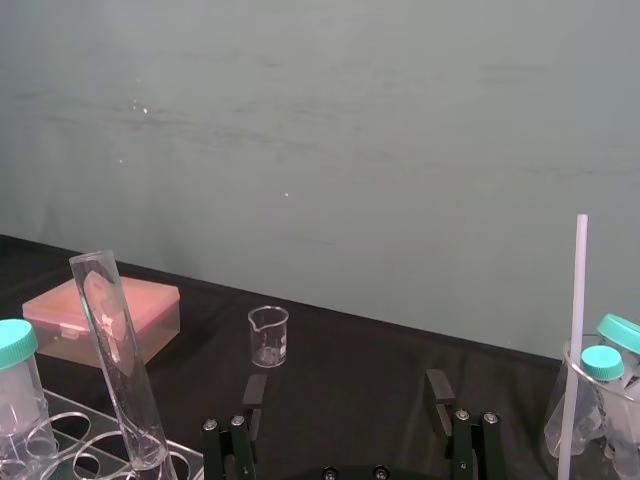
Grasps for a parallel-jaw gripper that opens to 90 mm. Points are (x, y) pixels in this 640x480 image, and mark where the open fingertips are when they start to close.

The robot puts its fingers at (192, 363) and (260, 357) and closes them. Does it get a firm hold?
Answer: No

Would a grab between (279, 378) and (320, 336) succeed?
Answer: No

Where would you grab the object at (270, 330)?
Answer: [[238, 342], [298, 339]]

